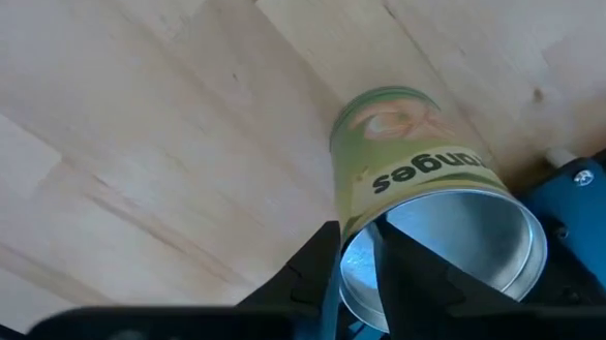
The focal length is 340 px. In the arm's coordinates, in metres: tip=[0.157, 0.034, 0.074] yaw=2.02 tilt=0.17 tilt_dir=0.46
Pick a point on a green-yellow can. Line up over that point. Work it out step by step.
Green-yellow can: pixel (415, 167)
Spot straight below the gripper: (362, 230)
Offset right in the picture ~ 0.016 m
Offset up in the picture ~ 0.020 m
Picture right, in the arm's axes = (cos(yaw), sin(yaw)) = (cos(2.02), sin(2.02)) = (-0.434, 0.901)
Picture up, in the arm's axes = (-sin(yaw), cos(yaw)) = (-0.901, -0.434)
Move = offset right * picture right + offset up * picture up = 0.016 * (-0.434, 0.901) + 0.020 * (-0.901, -0.434) = (-0.025, 0.006) m
Target = tip + move = (0.157, 0.034) + (-0.025, 0.006) = (0.132, 0.040) m
Distance to move = sqrt((-0.025)**2 + 0.006**2) = 0.026 m
Lined up to begin with (within 0.02 m)? 0.026 >= 0.02, so no
